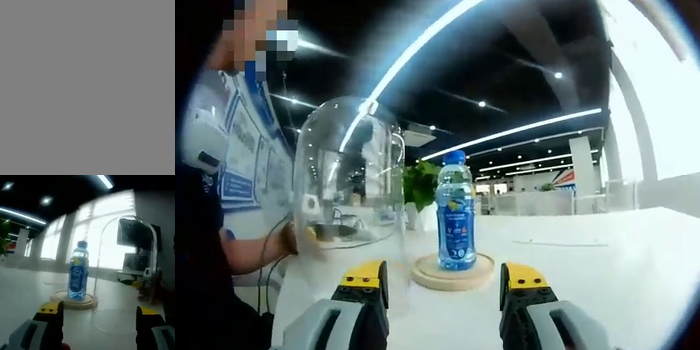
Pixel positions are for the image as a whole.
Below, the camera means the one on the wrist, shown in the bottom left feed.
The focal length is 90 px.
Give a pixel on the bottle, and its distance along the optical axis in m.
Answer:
(78, 270), 0.304 m

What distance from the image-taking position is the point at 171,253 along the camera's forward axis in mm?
832

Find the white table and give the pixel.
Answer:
(15, 289)

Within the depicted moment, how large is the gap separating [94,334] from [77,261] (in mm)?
225

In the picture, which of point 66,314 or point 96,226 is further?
point 96,226

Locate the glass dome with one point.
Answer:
(126, 268)

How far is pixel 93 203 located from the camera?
2215 mm

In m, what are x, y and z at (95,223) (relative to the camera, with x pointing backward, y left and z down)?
(-1.974, -0.170, -0.914)

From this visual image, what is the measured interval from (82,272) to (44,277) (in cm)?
53.7

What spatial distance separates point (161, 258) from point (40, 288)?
4.508ft

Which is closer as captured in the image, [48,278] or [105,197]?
[48,278]

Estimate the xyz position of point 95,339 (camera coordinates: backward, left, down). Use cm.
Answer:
(-12.1, -0.8, 13.9)

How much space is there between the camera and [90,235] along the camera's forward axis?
2.003 m

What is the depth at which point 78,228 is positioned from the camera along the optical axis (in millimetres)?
2381

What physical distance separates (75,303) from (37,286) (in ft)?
0.894

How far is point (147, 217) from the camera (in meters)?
1.149

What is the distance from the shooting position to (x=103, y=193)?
6.706ft

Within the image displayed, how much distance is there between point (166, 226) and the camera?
2.977ft

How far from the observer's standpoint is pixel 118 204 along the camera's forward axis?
1619 mm

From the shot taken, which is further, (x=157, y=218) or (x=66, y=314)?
(x=157, y=218)
